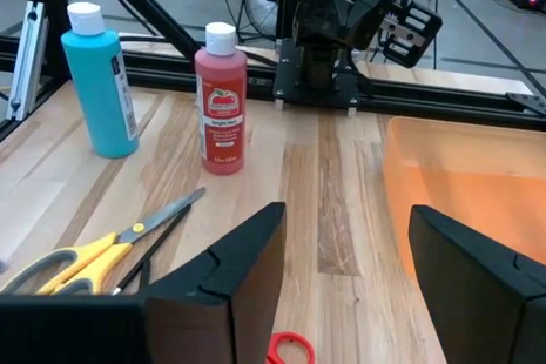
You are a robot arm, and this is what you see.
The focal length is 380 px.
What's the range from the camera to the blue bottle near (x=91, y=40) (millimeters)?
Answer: Around 355 millimeters
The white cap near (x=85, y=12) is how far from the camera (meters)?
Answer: Around 0.34 meters
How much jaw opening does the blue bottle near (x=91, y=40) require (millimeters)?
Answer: Around 48 millimeters
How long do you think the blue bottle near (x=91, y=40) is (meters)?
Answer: Around 0.16 meters
